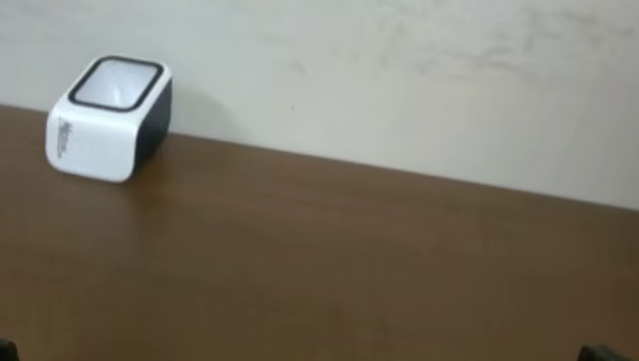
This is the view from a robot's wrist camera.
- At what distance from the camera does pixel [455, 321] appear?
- 41.7 centimetres.
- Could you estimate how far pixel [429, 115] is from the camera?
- 61.1 centimetres.
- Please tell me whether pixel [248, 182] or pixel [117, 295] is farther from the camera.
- Pixel [248, 182].
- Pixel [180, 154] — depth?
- 60.2 centimetres.
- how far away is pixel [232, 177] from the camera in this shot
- 57.2 centimetres.
